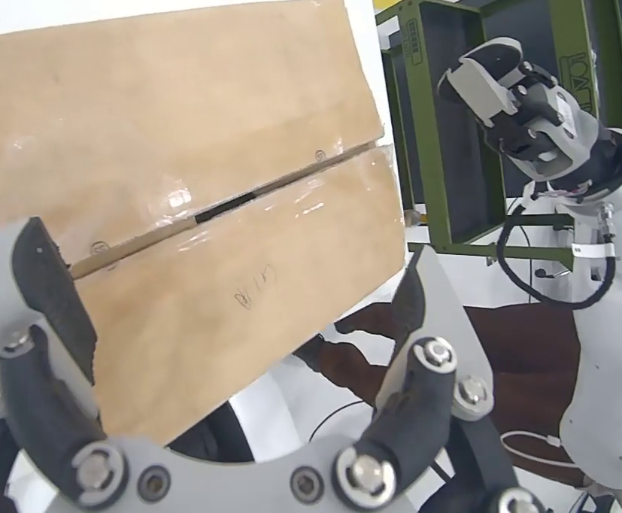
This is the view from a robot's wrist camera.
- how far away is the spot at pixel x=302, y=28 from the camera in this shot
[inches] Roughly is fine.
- 10 inches
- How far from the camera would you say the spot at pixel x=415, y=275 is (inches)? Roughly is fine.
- 5 inches
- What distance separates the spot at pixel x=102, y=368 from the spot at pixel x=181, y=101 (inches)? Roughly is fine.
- 6 inches
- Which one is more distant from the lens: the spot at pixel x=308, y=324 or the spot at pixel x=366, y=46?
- the spot at pixel x=366, y=46
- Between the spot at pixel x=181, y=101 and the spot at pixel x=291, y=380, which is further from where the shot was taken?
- the spot at pixel x=291, y=380
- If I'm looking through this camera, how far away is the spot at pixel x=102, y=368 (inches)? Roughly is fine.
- 7 inches
